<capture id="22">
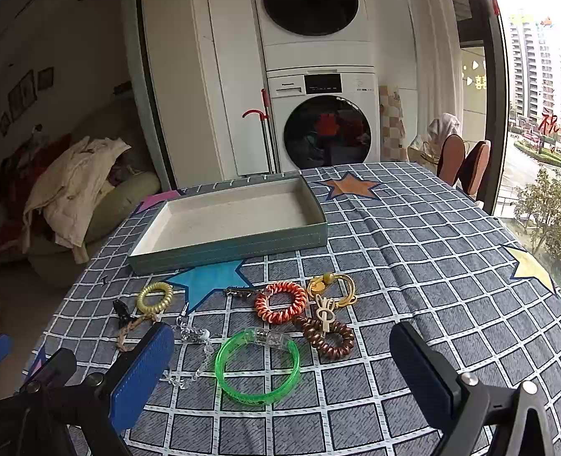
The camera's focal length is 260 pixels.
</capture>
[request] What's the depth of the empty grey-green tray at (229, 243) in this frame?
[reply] Roughly 33.1 centimeters.
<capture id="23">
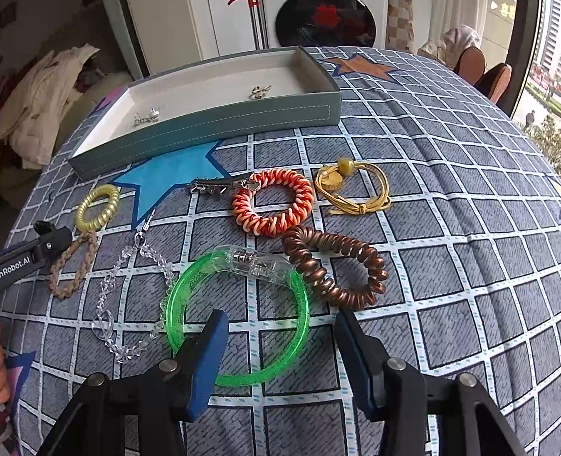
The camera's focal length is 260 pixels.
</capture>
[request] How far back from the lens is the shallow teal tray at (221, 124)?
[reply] Roughly 21.6 centimeters.
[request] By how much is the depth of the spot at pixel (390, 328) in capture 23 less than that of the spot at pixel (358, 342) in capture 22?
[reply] 9.1 centimeters.
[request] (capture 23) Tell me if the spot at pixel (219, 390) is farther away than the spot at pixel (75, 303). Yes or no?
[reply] No.
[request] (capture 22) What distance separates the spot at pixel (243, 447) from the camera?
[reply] Roughly 13.5 centimeters.
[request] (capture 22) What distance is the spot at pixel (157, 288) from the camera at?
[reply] Roughly 31.2 centimeters.
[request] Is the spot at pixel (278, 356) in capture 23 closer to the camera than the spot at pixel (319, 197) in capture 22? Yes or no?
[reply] Yes.
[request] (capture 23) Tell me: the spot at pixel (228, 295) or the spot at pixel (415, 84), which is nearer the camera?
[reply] The spot at pixel (228, 295).
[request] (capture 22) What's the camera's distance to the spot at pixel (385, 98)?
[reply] Roughly 128.6 centimeters.
